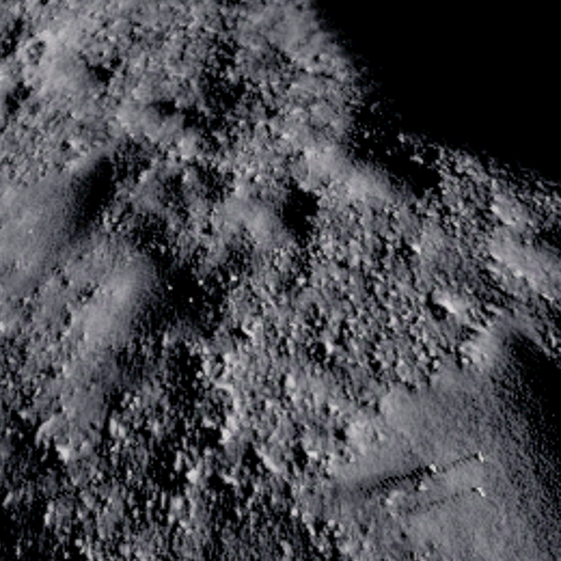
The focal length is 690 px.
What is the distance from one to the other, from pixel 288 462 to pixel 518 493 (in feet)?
4.04

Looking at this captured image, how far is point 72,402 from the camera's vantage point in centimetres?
471

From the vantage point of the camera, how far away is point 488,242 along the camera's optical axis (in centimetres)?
525

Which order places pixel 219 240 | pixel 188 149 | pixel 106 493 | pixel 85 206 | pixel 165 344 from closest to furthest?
1. pixel 106 493
2. pixel 165 344
3. pixel 219 240
4. pixel 85 206
5. pixel 188 149

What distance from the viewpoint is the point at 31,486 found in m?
4.36

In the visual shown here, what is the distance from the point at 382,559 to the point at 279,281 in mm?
2012

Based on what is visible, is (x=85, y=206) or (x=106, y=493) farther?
(x=85, y=206)

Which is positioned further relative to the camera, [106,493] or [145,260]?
[145,260]

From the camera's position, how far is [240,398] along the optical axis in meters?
4.55

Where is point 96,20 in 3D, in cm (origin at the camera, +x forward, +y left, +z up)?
(881, 252, 355)

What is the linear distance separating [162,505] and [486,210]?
3.20m

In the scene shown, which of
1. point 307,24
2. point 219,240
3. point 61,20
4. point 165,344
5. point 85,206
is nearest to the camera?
point 165,344

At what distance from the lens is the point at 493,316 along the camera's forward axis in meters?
4.80

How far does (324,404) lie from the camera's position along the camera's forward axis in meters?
4.47

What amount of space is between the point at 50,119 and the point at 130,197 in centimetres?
193

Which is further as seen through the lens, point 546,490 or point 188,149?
point 188,149

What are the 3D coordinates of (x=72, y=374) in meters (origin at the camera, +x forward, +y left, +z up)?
(4.85, 1.48, -0.64)

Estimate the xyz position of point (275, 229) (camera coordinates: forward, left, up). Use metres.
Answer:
(5.59, 0.06, 0.43)

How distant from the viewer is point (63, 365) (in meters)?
4.92

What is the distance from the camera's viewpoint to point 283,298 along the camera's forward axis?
508 centimetres

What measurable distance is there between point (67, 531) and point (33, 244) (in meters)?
2.58

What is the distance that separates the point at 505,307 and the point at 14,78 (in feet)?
20.6

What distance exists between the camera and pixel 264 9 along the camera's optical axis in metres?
8.45
